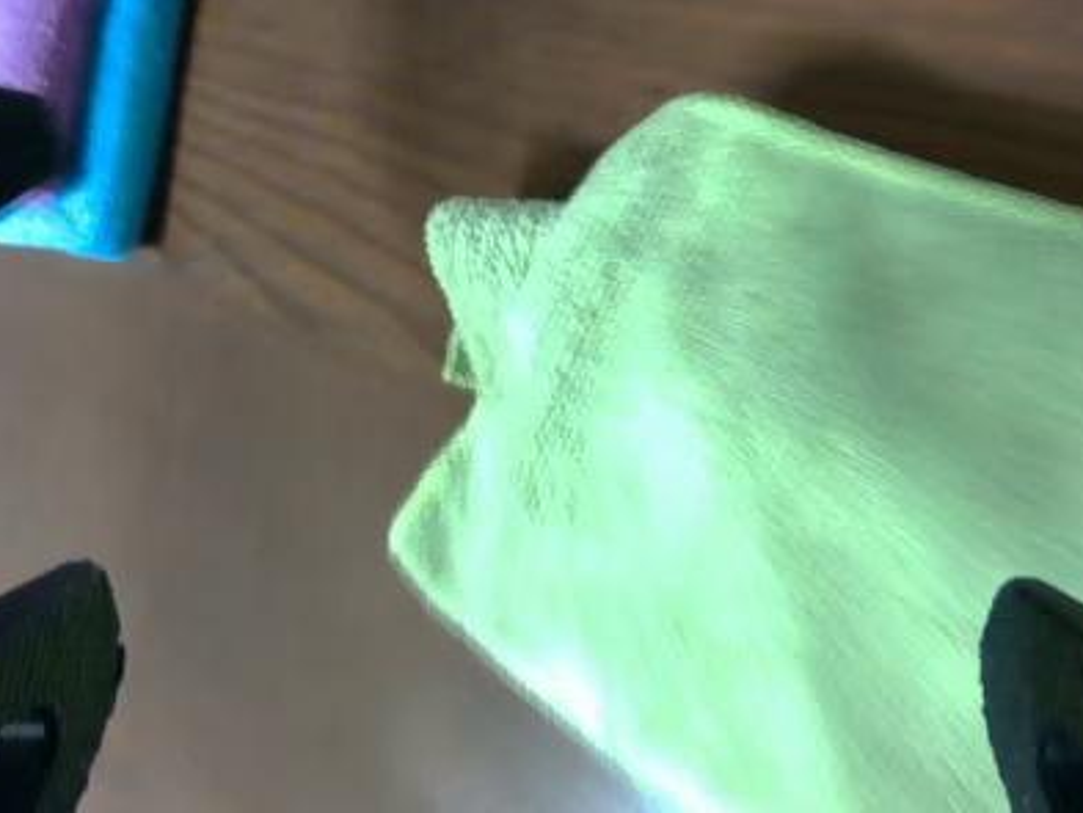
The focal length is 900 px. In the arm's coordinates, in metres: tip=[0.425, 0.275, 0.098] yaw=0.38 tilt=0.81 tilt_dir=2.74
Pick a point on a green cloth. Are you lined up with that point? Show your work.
Green cloth: at (872, 387)
Going straight down, the gripper lands at: (765, 567)
Offset right in the image: about 0.017 m
Offset up in the image: about 0.029 m
Image right, in the arm's axes = (cos(yaw), sin(yaw)) = (cos(0.38), sin(0.38)) = (0.929, 0.371)
Image up, in the arm's axes = (-sin(yaw), cos(yaw)) = (-0.371, 0.929)
Move = offset right * image right + offset up * image up = 0.017 * (0.929, 0.371) + 0.029 * (-0.371, 0.929) = (0.005, 0.033) m
New position = tip + move = (0.425, 0.275) + (0.005, 0.033) = (0.430, 0.308) m
Length of the move = sqrt(0.005^2 + 0.033^2) = 0.033 m
Lined up (within 0.02 m)? 0.033 >= 0.02, so no
